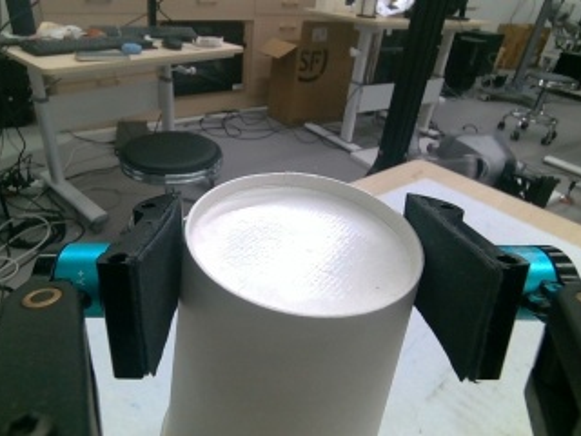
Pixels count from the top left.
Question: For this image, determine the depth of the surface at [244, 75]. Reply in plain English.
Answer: The surface at [244, 75] sits 9.4 ft from the camera.

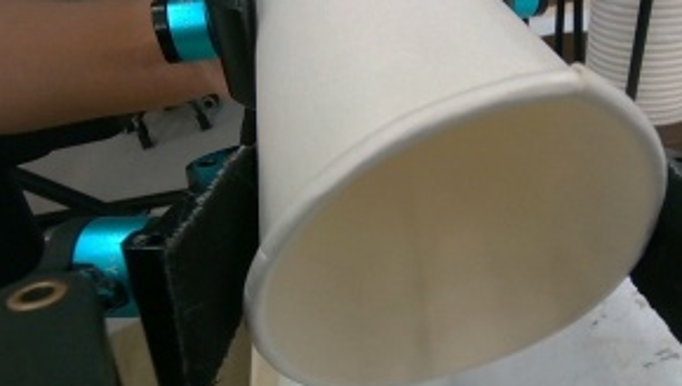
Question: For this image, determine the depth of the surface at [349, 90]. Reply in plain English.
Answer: The surface at [349, 90] sits 0.3 ft from the camera.

